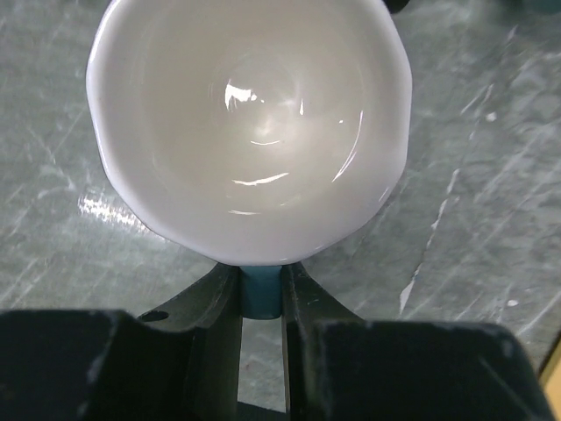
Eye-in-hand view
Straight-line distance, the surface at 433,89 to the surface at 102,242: 9.6 inches.
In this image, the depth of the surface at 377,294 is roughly 9.8 inches.
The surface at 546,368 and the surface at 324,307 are 11.6 inches apart.
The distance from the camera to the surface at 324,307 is 3.2 inches.
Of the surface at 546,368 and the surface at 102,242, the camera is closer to the surface at 102,242.
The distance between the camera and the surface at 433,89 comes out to 9.1 inches.
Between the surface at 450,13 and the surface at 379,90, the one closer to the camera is the surface at 379,90.
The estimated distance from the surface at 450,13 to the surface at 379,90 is 7.4 inches.
